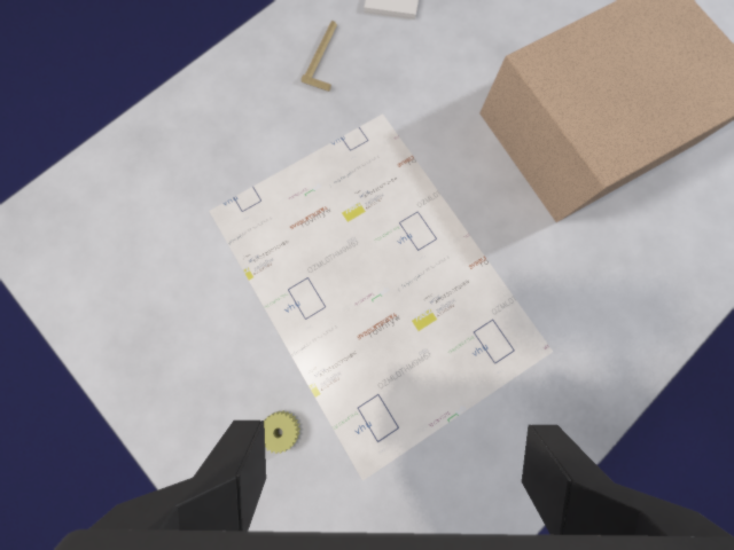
Q: depth from camera for the gear at (287,427)
Answer in centimetres.
A: 32.7
Q: Camera distance of the box at (611,97) (centimetres)?
A: 31.9
Q: Guess how far the hex key at (317,59) is from the lens. Answer in centimetres.
A: 41.5
